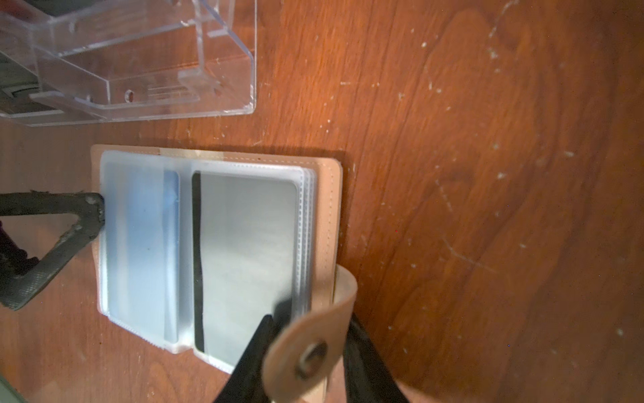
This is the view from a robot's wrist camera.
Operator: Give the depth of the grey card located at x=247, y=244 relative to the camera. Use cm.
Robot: It's about 9.8 cm away.
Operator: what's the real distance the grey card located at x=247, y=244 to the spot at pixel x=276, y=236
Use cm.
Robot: The distance is about 1.5 cm.
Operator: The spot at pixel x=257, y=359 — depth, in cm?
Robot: It's 6.8 cm away.
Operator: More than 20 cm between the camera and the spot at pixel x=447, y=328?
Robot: No.
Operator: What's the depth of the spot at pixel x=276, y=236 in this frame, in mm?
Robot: About 92 mm from the camera.
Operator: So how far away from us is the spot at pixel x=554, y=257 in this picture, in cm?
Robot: Looks like 7.3 cm.
